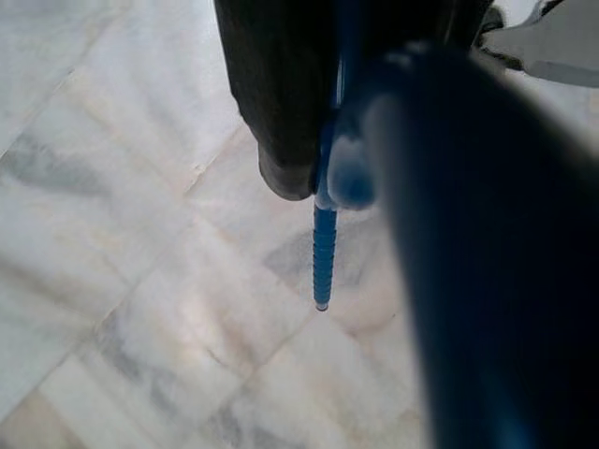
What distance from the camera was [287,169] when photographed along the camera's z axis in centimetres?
8.3

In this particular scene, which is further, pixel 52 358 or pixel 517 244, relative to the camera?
pixel 52 358

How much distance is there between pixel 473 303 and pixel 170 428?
2.659 ft

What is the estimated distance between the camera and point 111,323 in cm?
69.5

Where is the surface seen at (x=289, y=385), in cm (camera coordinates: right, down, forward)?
(-2.0, 29.9, 71.0)

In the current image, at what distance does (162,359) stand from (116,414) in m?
0.161

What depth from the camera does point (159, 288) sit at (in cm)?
68.0

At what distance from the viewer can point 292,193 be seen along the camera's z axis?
9.6 cm

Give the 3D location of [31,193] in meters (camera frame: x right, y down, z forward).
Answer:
(-0.476, -0.065, 0.653)

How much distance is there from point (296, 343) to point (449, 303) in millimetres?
638

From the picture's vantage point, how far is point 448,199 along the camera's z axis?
0.087 meters

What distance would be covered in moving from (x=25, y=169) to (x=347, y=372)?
685 mm

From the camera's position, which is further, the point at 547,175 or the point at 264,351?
the point at 264,351

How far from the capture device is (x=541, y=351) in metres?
0.075

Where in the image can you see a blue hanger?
[325, 248]

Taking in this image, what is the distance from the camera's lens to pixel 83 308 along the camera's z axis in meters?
0.691

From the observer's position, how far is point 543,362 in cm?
7.5
